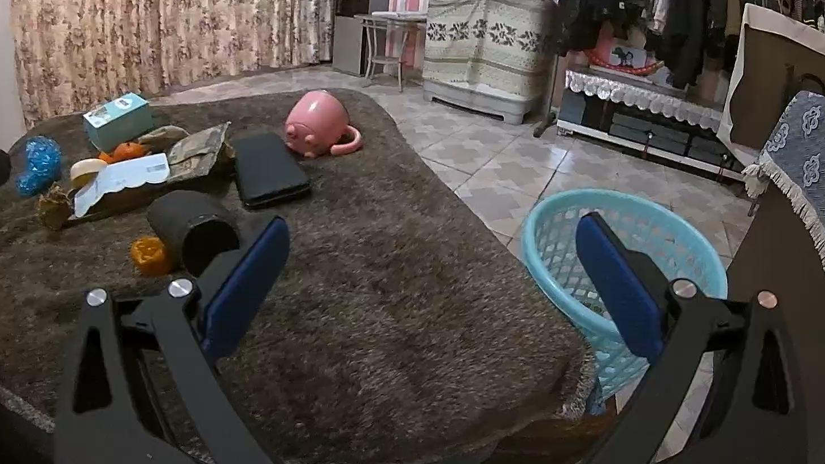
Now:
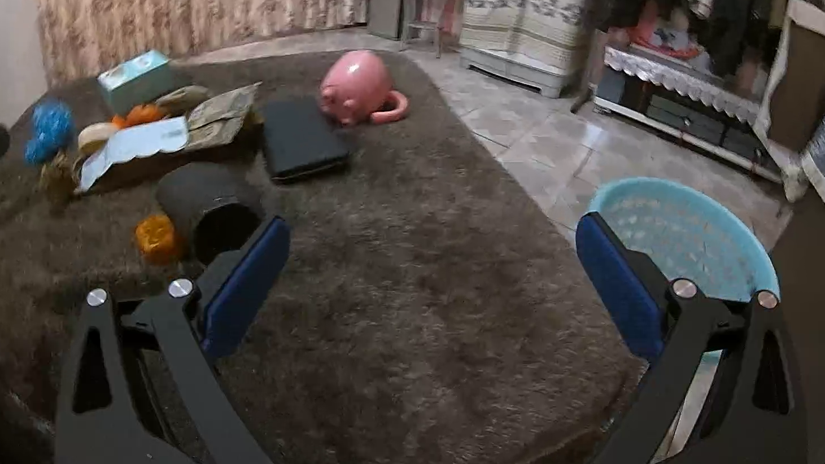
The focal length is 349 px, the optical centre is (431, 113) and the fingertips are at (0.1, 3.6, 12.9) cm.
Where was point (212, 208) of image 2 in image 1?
[198, 223]
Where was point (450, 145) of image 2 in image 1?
[400, 171]
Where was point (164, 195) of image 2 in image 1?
[153, 216]
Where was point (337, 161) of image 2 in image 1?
[301, 188]
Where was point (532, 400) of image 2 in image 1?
[473, 380]
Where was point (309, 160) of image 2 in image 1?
[276, 187]
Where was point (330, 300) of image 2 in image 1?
[296, 300]
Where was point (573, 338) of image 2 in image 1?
[509, 328]
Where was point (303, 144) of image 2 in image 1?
[271, 174]
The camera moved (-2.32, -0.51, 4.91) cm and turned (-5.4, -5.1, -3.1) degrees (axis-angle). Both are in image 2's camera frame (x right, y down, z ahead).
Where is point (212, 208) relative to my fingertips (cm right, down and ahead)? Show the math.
Match in image 1: (198, 223)
Lens distortion: too large to triangulate
Estimated depth ≈ 17.2 cm
Right of the camera ≈ -13.0 cm
Down from the camera ≈ 5.7 cm
Offset = (right, down, depth) - fingertips = (-13.0, 5.7, 17.2) - (0.1, 3.6, 12.9) = (-13.1, 2.1, 4.3) cm
Would the fingertips close on that exact spot? no
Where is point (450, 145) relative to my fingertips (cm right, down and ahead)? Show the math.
Match in image 1: (400, 171)
Lens distortion: small
Without the rotation = (400, 171) rotated by (5.4, 5.1, 3.1) degrees = (429, 137)
Shift in x = 429 - 450 = -21 px
Pixels from centre = 429 - 431 = -2 px
Depth = (focal length · move right - pixels from centre · move ahead) / shift = (349 · (-2.32) - (-2) · 4.91) / (-21) = (-809.68 - (-9.82)) / (-21) = -799.86 / (-21) = 38.1 cm
Right of the camera = (x - centre x) · depth / focal length = (450 - 431) · 38.1 / 349 = 2.1 cm
Down from the camera = (y - centre y) · depth / focal length = (145 - 113) · 38.1 / 349 = 3.5 cm
Offset = (right, down, depth) - fingertips = (2.1, 3.5, 38.1) - (0.1, 3.6, 12.9) = (2.0, -0.1, 25.2) cm
Would the fingertips close on that exact spot? no
